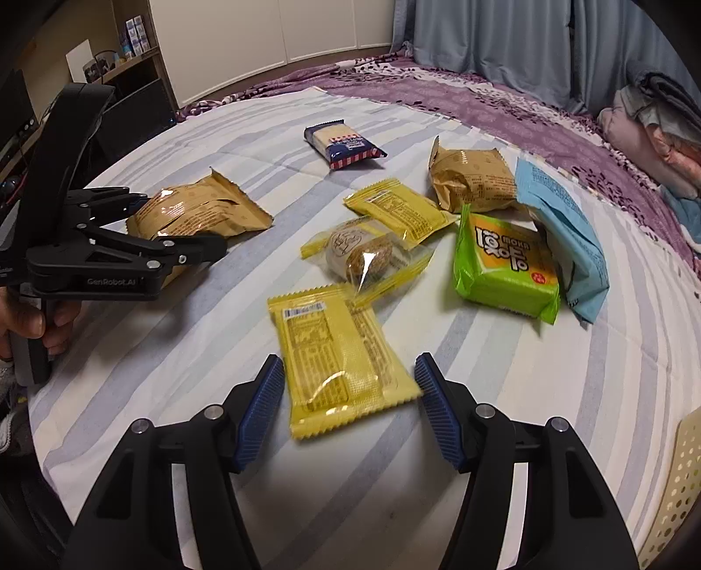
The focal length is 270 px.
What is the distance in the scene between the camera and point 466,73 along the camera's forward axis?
941mm

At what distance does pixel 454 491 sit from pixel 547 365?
86mm

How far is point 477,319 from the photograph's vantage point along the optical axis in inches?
5.48

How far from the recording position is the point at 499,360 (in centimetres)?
12.4

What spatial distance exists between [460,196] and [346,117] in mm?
302

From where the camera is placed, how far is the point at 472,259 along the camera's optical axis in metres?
0.14

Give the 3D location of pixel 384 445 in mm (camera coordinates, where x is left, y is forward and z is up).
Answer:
(-15, 103, -68)

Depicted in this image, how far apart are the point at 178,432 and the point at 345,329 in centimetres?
8.5

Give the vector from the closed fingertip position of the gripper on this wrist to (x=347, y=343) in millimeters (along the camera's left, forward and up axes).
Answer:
(2, -9, 12)

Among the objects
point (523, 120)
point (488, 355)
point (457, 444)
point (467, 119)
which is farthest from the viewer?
point (523, 120)

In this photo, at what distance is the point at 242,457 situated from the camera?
6.2 cm

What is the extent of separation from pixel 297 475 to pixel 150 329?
5.10 inches

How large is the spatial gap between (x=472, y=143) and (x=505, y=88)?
3.398 feet

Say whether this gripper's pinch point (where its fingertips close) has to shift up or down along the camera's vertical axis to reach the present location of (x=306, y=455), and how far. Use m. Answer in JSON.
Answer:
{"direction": "down", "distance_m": 0.036}

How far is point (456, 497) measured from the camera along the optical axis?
0.277 feet

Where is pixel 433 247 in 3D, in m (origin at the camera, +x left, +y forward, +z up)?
(-0.056, 0.173, 0.028)

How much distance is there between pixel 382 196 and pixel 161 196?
6.58 inches

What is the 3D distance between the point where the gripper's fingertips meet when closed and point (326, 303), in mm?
33

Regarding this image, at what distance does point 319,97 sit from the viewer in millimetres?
614

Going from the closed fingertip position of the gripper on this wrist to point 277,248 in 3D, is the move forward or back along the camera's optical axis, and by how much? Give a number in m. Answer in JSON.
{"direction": "forward", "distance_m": 0.050}

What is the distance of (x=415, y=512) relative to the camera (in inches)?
3.23

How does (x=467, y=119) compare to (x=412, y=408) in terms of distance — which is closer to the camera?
(x=412, y=408)

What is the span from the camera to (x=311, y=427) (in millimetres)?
100

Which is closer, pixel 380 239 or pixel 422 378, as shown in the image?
pixel 422 378

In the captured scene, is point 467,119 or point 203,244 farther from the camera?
point 467,119

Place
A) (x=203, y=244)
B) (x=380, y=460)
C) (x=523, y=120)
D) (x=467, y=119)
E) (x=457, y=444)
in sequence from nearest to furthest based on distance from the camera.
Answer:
(x=457, y=444) → (x=380, y=460) → (x=203, y=244) → (x=467, y=119) → (x=523, y=120)

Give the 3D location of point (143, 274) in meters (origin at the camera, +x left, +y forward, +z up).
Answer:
(0.098, 0.101, 0.007)
